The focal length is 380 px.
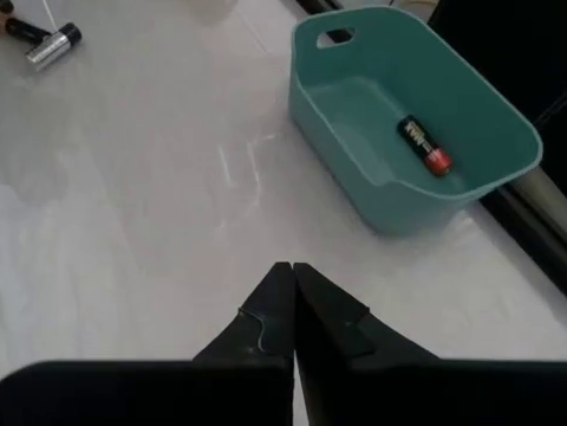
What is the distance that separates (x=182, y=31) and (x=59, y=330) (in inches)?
9.96

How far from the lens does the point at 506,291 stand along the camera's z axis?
24.1 cm

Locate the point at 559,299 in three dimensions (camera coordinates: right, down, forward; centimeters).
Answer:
(16.7, 5.3, 24.5)

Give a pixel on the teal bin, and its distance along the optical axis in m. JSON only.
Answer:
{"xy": [486, 118], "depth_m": 0.249}

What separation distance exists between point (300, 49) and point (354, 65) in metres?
0.059

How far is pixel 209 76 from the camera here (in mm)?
294

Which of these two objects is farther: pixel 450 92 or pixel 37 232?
pixel 450 92

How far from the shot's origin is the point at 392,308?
0.725ft

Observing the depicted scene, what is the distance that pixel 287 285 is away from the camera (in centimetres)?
8.9

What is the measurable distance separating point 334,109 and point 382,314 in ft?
0.510

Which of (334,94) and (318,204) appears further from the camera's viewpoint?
(334,94)

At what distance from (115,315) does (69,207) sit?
7.3cm

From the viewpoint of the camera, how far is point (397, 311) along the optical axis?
221 millimetres

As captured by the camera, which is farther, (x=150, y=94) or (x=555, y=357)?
(x=150, y=94)

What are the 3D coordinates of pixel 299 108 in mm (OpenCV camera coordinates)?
(10, -70, 258)

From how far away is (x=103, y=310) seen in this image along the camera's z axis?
0.621ft

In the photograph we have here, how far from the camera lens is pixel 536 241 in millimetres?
253

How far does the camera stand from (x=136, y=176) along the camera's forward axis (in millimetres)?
234
